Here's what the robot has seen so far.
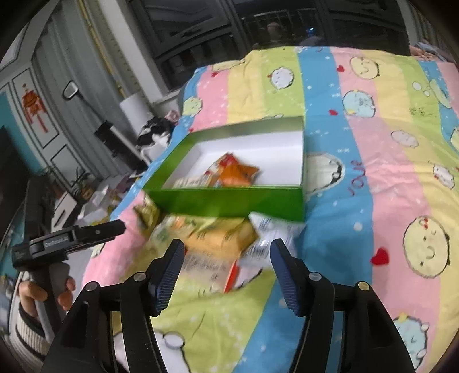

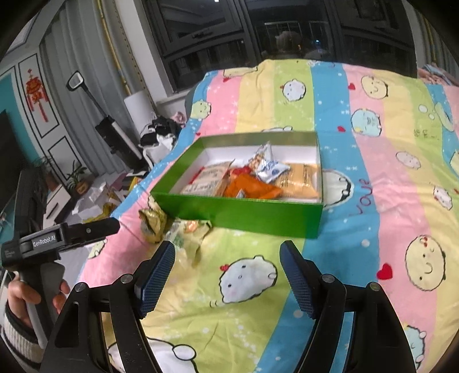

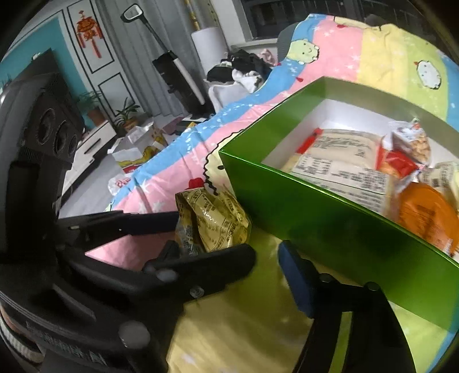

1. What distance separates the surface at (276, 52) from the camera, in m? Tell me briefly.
About 0.759 meters.
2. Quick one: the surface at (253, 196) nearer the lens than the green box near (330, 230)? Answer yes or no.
No
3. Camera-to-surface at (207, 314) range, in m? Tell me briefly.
I'd estimate 0.109 meters.
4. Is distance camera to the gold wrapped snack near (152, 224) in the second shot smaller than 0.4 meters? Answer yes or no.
Yes
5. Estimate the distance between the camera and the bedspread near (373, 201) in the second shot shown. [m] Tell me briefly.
I'd say 0.231 meters.
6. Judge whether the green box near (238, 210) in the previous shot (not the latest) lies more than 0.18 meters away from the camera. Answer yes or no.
Yes
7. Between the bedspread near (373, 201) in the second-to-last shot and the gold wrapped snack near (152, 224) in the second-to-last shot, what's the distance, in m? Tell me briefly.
It's about 0.390 meters.
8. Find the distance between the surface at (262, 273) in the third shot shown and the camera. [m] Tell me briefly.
The depth is 0.121 meters.
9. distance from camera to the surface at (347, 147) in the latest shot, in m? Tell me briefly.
Approximately 0.142 meters.
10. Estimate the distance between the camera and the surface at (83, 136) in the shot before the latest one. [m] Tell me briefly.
1.455 meters or so.
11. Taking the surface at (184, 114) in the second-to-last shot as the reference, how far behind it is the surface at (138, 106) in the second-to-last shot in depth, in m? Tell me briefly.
My estimate is 0.224 meters.
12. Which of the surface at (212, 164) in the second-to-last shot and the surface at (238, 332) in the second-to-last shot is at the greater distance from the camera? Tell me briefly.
The surface at (212, 164) in the second-to-last shot is farther.
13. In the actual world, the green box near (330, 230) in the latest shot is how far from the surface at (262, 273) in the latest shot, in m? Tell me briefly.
The distance is about 0.065 meters.
